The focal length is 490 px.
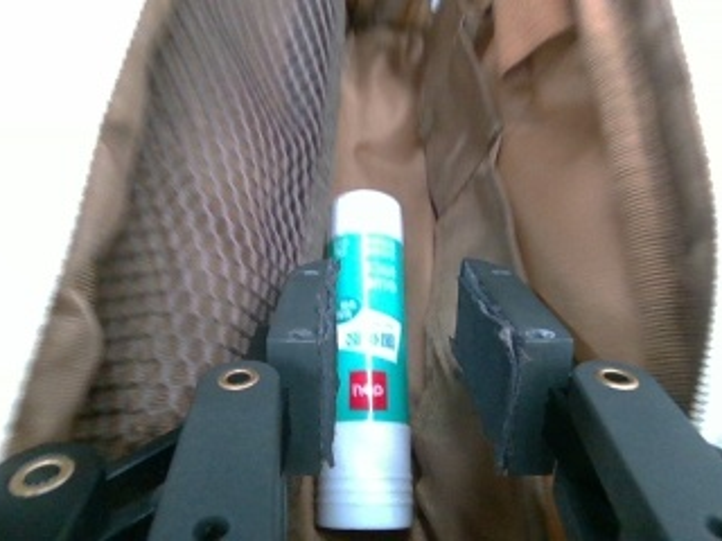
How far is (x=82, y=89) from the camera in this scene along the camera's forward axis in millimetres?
193

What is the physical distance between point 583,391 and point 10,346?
0.547ft

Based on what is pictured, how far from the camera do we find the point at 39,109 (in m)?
0.19

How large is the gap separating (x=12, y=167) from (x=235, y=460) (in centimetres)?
17.8

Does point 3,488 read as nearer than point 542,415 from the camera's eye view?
Yes

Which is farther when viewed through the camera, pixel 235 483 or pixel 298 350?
pixel 298 350

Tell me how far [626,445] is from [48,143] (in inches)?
8.14

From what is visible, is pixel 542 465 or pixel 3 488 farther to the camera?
pixel 542 465

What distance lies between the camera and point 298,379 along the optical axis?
75 mm

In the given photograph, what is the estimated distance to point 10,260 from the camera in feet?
0.54

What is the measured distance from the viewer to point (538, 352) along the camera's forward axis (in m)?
0.07

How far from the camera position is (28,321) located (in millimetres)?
157

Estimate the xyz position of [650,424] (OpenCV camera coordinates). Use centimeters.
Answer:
(3.6, 1.9, 6.1)

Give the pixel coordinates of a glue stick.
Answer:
(368, 370)

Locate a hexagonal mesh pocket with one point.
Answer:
(208, 204)

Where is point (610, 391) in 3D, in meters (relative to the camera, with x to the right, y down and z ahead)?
(0.034, 0.017, 0.067)

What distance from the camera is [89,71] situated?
196 mm

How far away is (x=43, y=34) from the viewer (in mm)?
203
